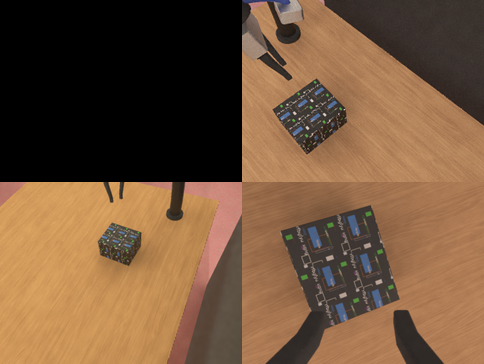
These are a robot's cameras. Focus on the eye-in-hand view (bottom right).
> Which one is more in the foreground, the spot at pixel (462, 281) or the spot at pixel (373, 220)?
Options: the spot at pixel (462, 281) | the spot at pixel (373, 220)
the spot at pixel (373, 220)
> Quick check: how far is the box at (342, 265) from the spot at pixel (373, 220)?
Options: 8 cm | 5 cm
8 cm
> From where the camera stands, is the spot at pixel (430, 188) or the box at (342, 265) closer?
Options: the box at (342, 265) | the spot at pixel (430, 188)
the box at (342, 265)
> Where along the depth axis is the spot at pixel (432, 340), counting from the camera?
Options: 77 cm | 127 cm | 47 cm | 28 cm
47 cm
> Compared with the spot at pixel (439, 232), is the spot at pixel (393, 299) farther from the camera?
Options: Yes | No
No
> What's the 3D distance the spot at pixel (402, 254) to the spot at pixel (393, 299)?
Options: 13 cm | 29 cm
13 cm
